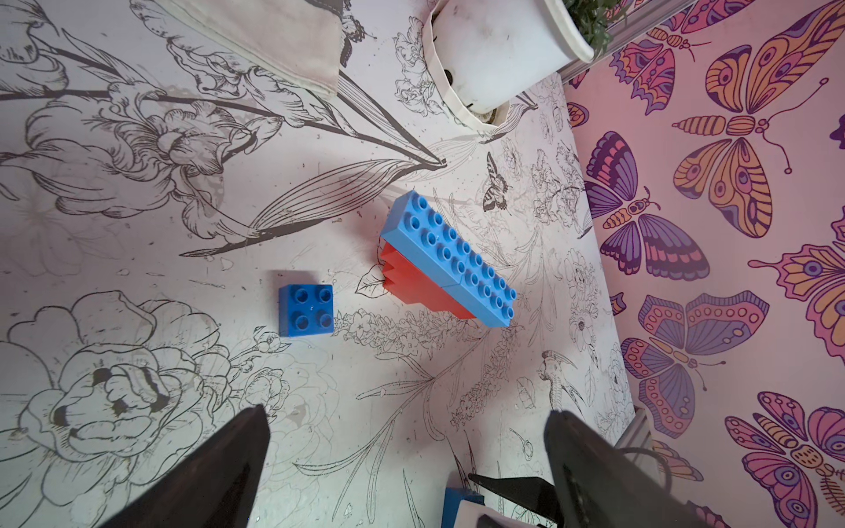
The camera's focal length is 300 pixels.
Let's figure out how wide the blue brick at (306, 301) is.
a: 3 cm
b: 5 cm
a
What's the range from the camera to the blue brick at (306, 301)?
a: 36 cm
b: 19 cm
b
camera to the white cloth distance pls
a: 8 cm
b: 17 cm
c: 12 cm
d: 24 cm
d
